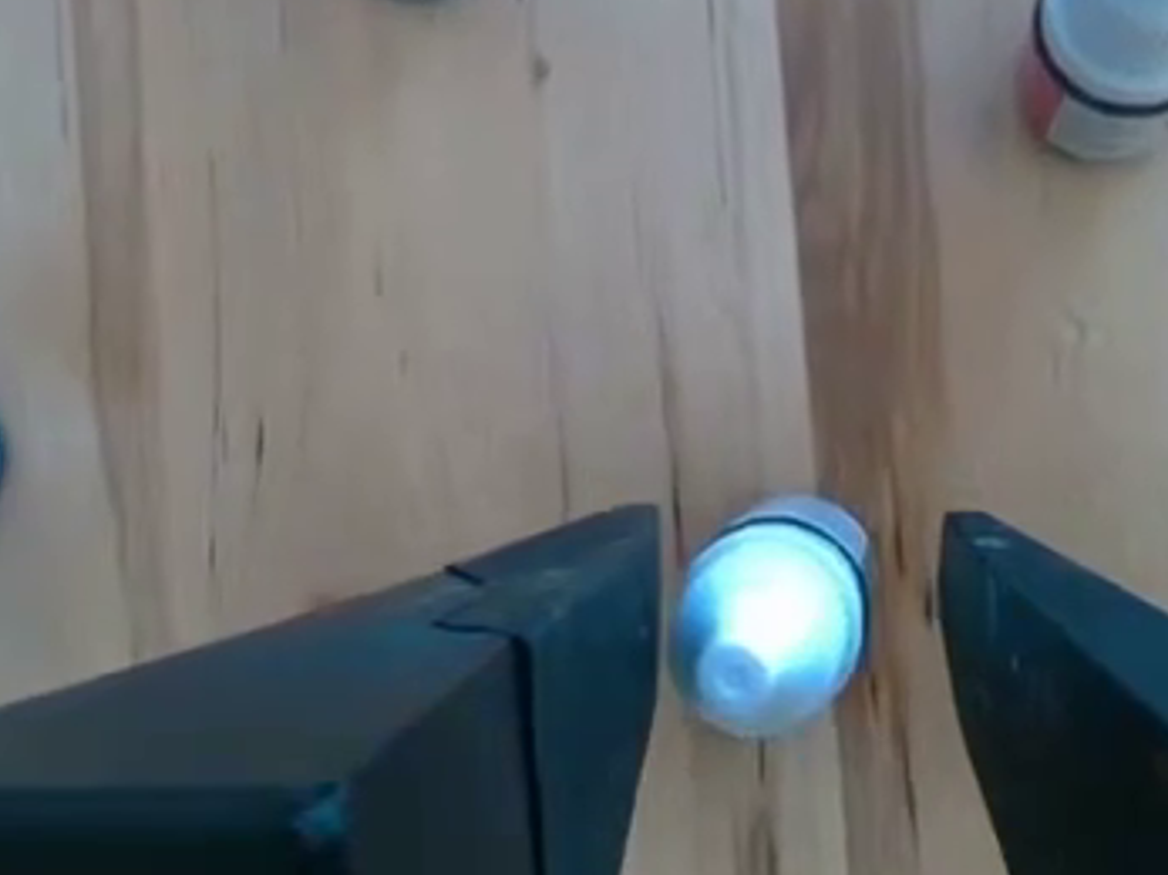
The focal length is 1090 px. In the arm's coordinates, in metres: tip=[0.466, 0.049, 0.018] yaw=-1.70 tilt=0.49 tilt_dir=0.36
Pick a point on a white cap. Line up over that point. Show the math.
White cap: at (775, 593)
Going straight down, the gripper lands at: (816, 552)
Error right in the picture ≈ -0.003 m
Error up in the picture ≈ -0.003 m
Picture right, in the arm's axes = (cos(yaw), sin(yaw)) = (cos(-1.70), sin(-1.70)) = (-0.129, -0.992)
Picture up, in the arm's axes = (-sin(yaw), cos(yaw)) = (0.992, -0.129)
Move = error right × picture right + error up × picture up = -0.003 × (-0.129, -0.992) + (-0.003) × (0.992, -0.129) = (-0.003, 0.003) m
Goal = tip + move = (0.466, 0.049) + (-0.003, 0.003) = (0.463, 0.052) m
Distance to move = √((-0.003)² + 0.003²) = 0.004 m
Lined up already (within 0.02 m)? 0.004 < 0.02, so yes
